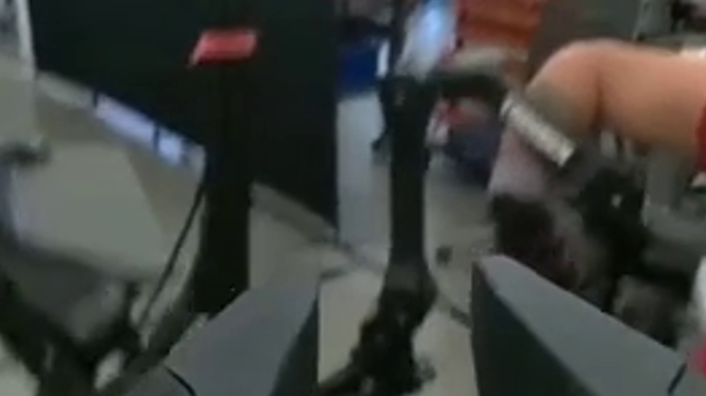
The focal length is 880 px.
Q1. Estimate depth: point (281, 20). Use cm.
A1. 354.0 centimeters

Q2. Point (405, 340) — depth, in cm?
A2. 107.2 centimeters

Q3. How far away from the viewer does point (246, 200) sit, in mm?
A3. 853 millimeters

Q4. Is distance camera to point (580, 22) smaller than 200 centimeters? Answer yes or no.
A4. No

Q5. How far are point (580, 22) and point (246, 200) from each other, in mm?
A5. 2863 millimeters

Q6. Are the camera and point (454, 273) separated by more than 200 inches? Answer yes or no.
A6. No

